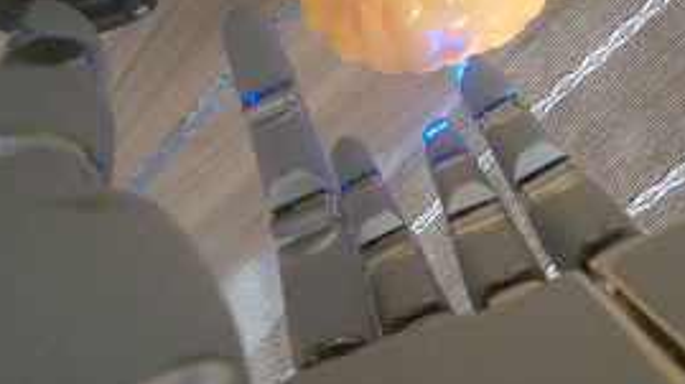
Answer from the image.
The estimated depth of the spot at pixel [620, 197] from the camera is 42.5 centimeters.
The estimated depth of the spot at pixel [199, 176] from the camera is 38.5 centimeters.
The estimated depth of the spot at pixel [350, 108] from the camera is 41.0 centimeters.
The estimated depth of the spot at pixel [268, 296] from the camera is 67.1 centimeters.
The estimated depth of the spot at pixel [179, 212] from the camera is 42.0 centimeters.
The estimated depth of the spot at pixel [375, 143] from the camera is 50.8 centimeters.
